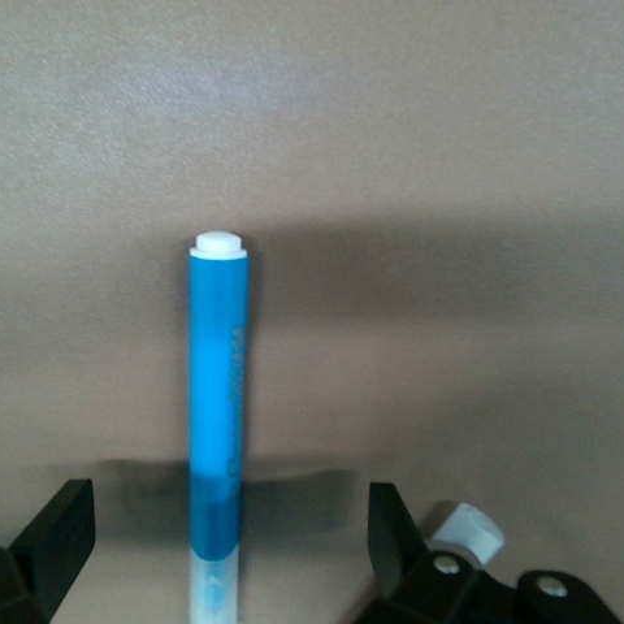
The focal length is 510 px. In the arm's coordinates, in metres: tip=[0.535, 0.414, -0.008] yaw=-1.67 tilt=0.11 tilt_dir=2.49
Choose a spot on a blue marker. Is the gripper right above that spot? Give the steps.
Blue marker: pixel (219, 263)
Where the gripper would land: (236, 497)
Offset right in the picture ~ -0.002 m
Offset up in the picture ~ 0.078 m
Picture right, in the arm's axes = (cos(yaw), sin(yaw)) = (cos(-1.67), sin(-1.67)) = (-0.099, -0.995)
Picture up, in the arm's axes = (-sin(yaw), cos(yaw)) = (0.995, -0.099)
Move = offset right * picture right + offset up * picture up = -0.002 * (-0.099, -0.995) + 0.078 * (0.995, -0.099) = (0.078, -0.006) m
New position = tip + move = (0.535, 0.414) + (0.078, -0.006) = (0.613, 0.408) m
Length of the move = sqrt(0.078**2 + (-0.006)**2) = 0.078 m
Lined up (within 0.02 m)? 0.078 >= 0.02, so no
